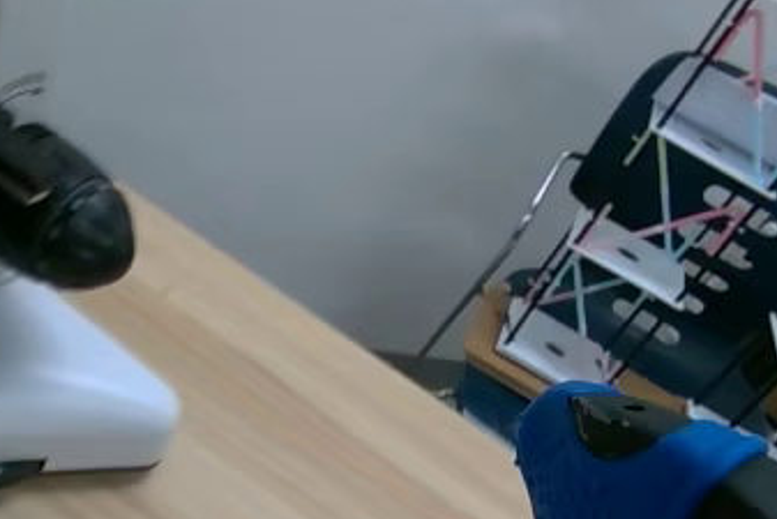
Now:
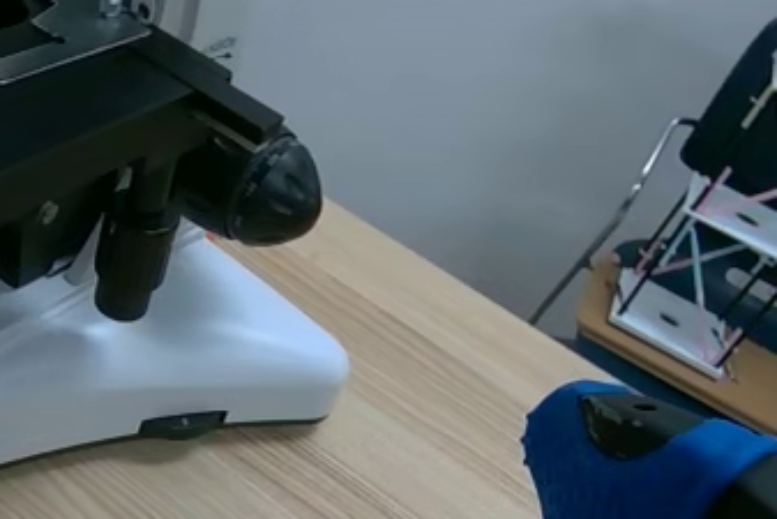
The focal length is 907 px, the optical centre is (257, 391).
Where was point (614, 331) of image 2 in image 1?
[500, 360]
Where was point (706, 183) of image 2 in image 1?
[589, 218]
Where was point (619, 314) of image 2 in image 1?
[506, 344]
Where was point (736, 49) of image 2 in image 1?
[622, 90]
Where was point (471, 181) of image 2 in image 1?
[369, 204]
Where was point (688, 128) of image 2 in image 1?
[576, 161]
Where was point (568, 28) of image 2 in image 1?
[463, 59]
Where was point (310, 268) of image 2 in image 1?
[161, 303]
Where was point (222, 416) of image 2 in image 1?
[40, 464]
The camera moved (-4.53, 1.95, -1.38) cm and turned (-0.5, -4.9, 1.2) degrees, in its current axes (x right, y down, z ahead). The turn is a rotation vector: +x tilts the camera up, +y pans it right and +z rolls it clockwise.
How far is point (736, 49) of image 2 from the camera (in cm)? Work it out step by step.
In image 1: (622, 90)
Lens distortion: too large to triangulate
Estimated depth ≈ 118.0 cm
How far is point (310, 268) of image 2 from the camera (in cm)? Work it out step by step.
In image 1: (161, 303)
Lens distortion: small
Corrected for the turn = (161, 303) rotated by (0.5, 4.9, -1.2) degrees = (237, 297)
Disparity in x = 237 - 310 = -73 px
Pixels from centre = 237 - 257 = -20 px
Depth = (focal length * move right - pixels from centre * move ahead) / disparity = (907 * (-4.53) - (-20) * (-1.38)) / (-73) = (-4108.71 - 27.6) / (-73) = -4136.31 / (-73) = 56.7 cm
